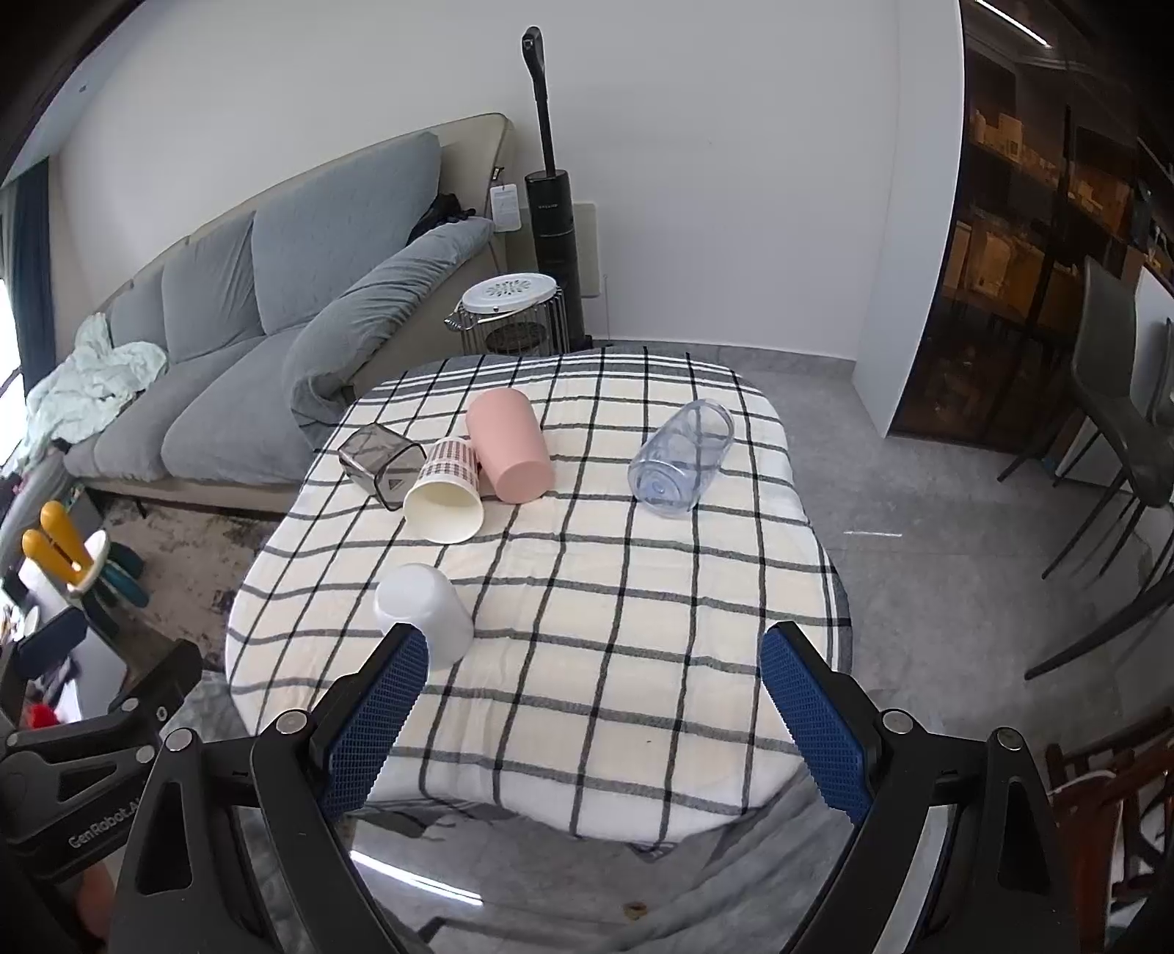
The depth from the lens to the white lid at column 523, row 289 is 0.737 m.
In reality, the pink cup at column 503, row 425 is 0.064 m wide.
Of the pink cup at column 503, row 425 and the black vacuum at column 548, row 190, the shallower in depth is the pink cup.
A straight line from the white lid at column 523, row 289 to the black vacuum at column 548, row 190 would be 0.398 m long.
